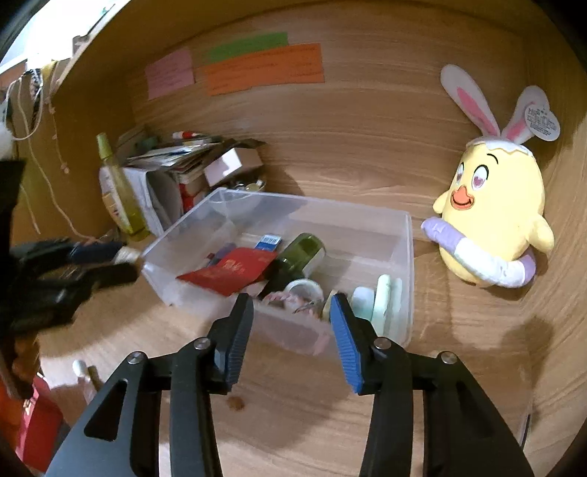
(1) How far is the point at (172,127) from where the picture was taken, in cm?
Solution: 39.9 centimeters
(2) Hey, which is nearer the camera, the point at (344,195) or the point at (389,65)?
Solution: the point at (389,65)
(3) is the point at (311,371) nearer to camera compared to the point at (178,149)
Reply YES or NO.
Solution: YES
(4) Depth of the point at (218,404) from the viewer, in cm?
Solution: 15.4 centimeters
